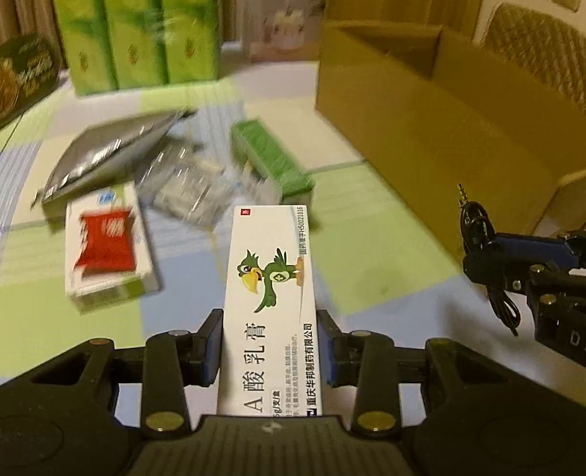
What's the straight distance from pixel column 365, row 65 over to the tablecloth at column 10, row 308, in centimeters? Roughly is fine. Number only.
41
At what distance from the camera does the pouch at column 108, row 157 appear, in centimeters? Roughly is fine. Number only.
31
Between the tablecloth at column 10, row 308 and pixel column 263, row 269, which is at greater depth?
tablecloth at column 10, row 308
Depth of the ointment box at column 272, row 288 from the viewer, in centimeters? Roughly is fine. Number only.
15
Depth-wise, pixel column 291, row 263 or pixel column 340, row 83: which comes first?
pixel column 291, row 263
